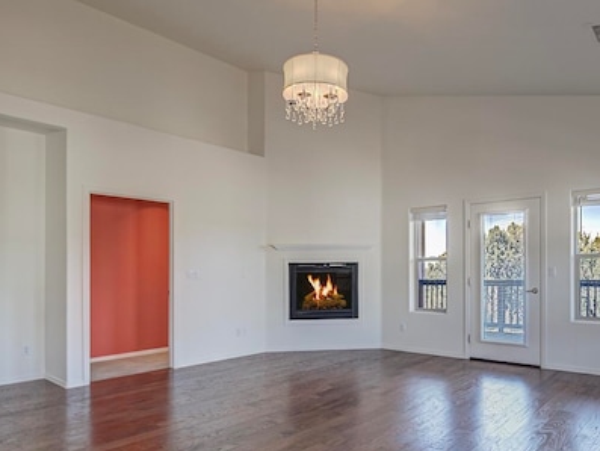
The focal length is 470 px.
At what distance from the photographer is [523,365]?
5349 millimetres

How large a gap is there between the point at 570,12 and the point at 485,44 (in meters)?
0.98

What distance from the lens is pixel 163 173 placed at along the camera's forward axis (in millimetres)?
5968

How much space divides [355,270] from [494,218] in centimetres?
211

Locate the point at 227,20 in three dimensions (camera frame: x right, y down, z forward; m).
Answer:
(-0.73, -2.16, 5.39)

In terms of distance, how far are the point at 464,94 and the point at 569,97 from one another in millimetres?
1303

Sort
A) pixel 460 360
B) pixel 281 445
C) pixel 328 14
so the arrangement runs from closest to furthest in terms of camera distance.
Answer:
pixel 281 445, pixel 328 14, pixel 460 360

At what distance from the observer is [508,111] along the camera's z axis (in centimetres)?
574

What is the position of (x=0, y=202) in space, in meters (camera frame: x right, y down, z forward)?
(-2.99, -0.21, 5.38)

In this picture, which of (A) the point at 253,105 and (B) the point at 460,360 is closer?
(B) the point at 460,360

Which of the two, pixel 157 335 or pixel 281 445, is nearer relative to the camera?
pixel 281 445

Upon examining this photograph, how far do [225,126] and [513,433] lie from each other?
17.5 ft

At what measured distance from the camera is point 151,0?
5272 millimetres

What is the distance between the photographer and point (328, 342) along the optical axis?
6759 mm

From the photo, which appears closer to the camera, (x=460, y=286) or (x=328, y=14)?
(x=328, y=14)

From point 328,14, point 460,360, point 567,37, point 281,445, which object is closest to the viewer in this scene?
point 281,445

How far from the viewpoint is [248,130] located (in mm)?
7120

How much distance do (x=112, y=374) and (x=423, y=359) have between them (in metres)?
3.76

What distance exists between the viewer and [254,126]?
702 cm

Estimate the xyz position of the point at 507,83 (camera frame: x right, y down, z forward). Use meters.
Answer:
(2.41, -1.64, 5.33)

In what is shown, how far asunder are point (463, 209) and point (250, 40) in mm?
3338

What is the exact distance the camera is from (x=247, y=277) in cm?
665

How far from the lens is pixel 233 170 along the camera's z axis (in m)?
6.60
